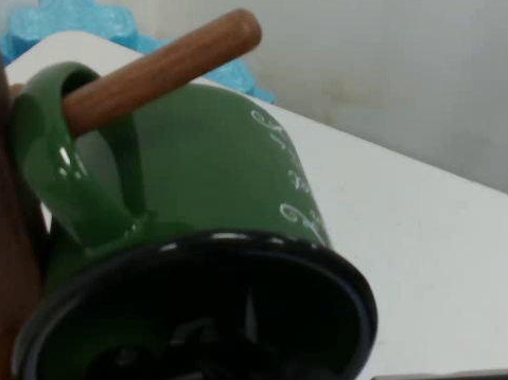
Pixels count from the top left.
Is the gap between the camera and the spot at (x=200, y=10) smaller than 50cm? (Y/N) N.
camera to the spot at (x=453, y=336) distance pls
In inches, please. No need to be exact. That's 17in.
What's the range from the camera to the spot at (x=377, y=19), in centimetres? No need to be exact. I'd estimate 92cm.
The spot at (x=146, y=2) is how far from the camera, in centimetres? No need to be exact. 103cm from the camera.
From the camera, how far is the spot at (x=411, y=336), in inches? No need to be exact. Close to 17in.
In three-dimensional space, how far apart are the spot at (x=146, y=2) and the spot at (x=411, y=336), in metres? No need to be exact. I'd say 0.77m.
